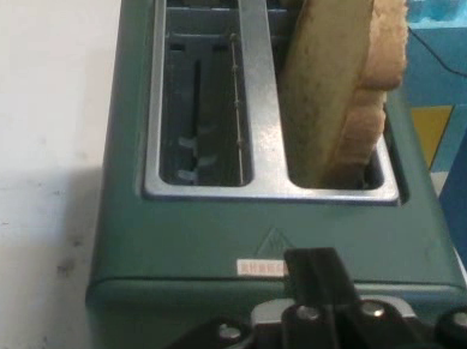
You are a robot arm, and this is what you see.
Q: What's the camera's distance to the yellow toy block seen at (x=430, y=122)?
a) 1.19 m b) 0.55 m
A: a
